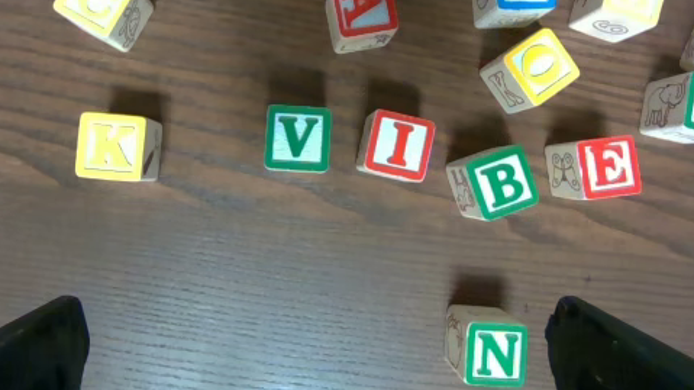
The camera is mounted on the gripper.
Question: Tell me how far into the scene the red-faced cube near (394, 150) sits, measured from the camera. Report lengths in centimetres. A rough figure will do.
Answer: 22 centimetres

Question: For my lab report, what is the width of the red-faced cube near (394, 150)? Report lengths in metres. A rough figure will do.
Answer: 0.03 metres

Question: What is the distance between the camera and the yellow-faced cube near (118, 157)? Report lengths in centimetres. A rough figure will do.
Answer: 22 centimetres

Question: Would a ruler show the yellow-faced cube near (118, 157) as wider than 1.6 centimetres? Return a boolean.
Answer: true

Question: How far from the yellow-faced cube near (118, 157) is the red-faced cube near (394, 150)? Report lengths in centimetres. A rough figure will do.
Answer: 13 centimetres

